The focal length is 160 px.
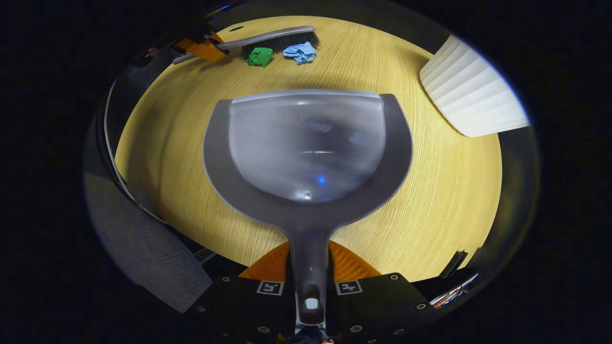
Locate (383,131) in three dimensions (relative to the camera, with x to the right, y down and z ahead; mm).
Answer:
(85, -66, 140)

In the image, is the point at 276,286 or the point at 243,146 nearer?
the point at 276,286

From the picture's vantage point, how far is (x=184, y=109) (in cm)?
15.6

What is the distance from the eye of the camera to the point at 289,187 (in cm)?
15.0

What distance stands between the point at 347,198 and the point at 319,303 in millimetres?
104

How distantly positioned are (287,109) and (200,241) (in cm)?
20.1

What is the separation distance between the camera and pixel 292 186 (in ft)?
0.490

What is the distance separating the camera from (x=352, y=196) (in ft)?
0.464

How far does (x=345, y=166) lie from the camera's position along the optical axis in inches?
5.79

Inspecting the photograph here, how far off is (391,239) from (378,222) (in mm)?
30

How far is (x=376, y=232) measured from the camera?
0.148 meters

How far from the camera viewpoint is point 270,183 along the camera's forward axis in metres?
0.150

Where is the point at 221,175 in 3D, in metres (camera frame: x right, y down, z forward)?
(-0.071, -0.012, 0.126)

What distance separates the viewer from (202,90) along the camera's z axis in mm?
156

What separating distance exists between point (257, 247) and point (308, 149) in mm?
128

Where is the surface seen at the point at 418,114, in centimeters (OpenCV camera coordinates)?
(15.9, -11.1, 14.9)

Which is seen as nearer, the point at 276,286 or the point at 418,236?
the point at 276,286

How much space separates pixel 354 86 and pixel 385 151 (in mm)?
106

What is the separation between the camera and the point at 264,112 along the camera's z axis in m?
0.142

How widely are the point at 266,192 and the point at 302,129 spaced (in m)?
0.078

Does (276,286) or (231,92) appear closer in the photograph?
(276,286)
